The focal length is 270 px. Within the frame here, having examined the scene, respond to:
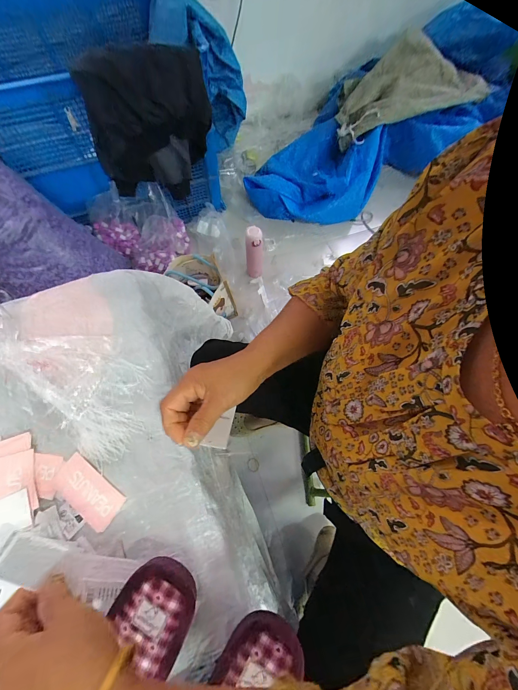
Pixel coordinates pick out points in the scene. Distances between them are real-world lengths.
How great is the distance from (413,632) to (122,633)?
39.7 cm

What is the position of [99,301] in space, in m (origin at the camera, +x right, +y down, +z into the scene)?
(-0.260, -0.072, 0.442)

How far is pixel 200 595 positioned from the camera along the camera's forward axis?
1.024 feet

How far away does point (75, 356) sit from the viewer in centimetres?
39.3

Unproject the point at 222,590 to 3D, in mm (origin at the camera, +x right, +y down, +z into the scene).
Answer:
(-42, 287, 316)

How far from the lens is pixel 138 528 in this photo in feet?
1.11

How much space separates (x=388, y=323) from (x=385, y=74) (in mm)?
1495

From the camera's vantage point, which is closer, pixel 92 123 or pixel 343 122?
pixel 92 123

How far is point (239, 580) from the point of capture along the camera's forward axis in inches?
12.94

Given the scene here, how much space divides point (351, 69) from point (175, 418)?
1968 mm

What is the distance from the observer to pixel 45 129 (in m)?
0.76

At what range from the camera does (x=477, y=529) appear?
18.4 centimetres

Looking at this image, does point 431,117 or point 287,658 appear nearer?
point 287,658

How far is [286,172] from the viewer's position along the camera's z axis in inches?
47.91

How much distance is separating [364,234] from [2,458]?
4.480 ft

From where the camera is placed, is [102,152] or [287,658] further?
[102,152]

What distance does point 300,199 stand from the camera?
1149 mm

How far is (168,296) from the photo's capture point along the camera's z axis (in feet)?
1.90

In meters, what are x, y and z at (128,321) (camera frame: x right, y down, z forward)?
(-0.215, -0.039, 0.447)

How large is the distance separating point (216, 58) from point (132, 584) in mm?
1308

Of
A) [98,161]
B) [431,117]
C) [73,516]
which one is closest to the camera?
[73,516]

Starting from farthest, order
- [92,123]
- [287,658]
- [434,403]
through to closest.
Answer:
[92,123]
[287,658]
[434,403]

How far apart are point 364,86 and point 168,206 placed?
1021 mm
